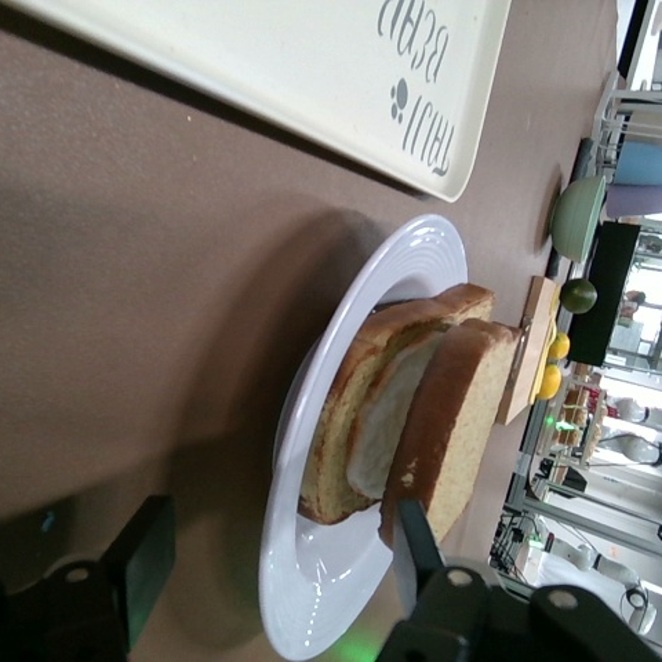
Identify whether the end effector should move up or down in the wrist image to point at the slice seen at column 455, row 403.
up

Which way should you move, and how far in each direction, so you point directly at the plate seen at column 320, row 573? Report lengths in cm.
right 1.2 cm; down 5.7 cm

Checking alignment with the slice seen at column 455, row 403: does the arm go left or right?
right

Guess how far the slice seen at column 455, row 403 is from the lens. Report lengths in cm.
20.0 cm

